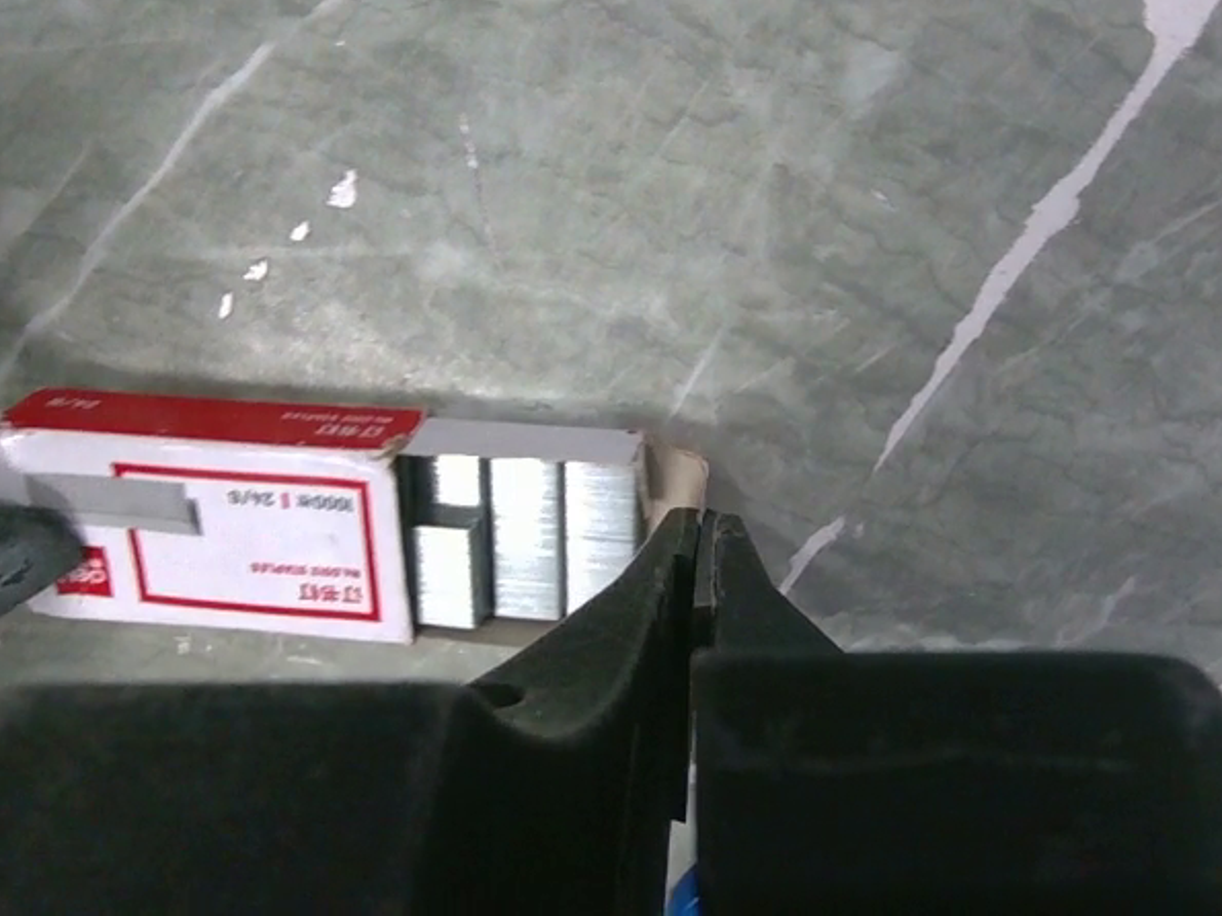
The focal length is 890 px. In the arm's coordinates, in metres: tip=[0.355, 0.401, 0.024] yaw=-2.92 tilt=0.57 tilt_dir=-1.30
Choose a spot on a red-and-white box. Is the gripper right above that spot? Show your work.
Red-and-white box: pixel (224, 495)
Spot straight below the gripper: (710, 499)
Gap right in the image ≈ -0.079 m
Gap up in the image ≈ 0.006 m
Image right, in the arm's axes = (cos(yaw), sin(yaw)) = (cos(-2.92), sin(-2.92)) = (-0.976, -0.220)
Image up, in the arm's axes = (-sin(yaw), cos(yaw)) = (0.220, -0.976)
Move = gap right × image right + gap up × image up = -0.079 × (-0.976, -0.220) + 0.006 × (0.220, -0.976) = (0.078, 0.012) m
Goal = tip + move = (0.355, 0.401) + (0.078, 0.012) = (0.433, 0.413) m
Length of the move = √(0.078² + 0.012²) = 0.079 m
Lined up (within 0.02 m)? 0.079 ≥ 0.02, so no
